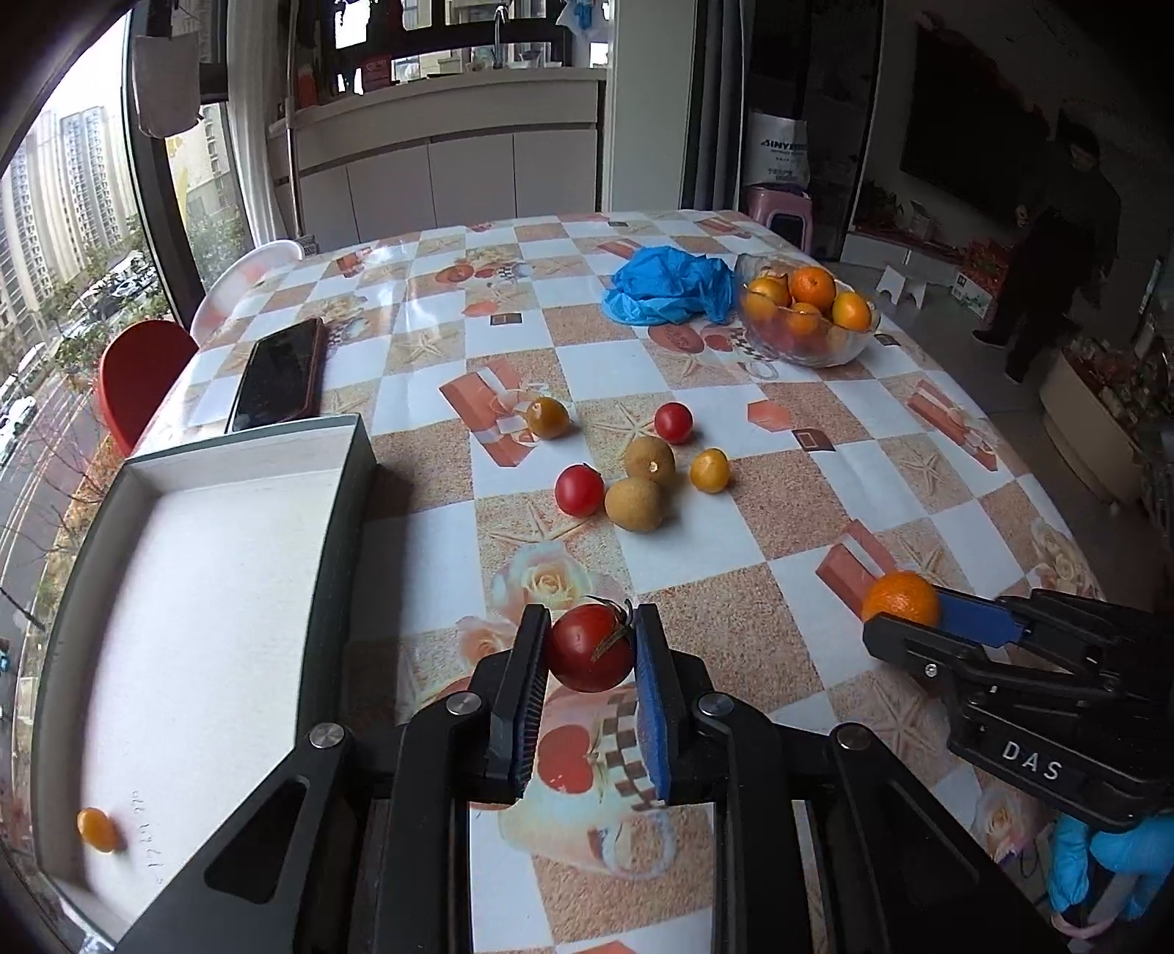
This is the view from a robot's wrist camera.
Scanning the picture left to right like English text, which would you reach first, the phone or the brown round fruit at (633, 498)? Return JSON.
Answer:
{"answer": "the phone"}
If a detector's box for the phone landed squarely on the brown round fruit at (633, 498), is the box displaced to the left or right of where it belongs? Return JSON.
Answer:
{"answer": "right"}
